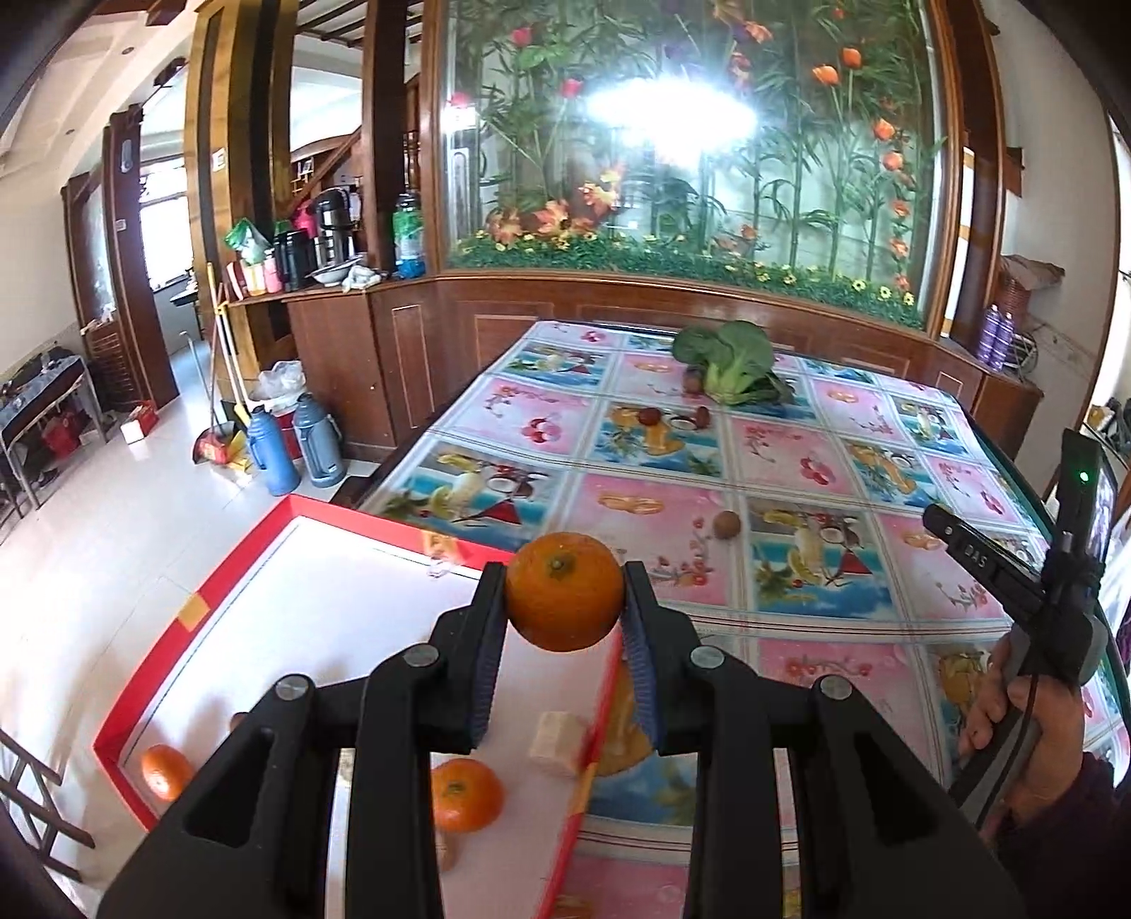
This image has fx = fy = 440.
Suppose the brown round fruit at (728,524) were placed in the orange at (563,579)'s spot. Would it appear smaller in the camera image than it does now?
No
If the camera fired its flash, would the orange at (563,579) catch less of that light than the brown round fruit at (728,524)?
No
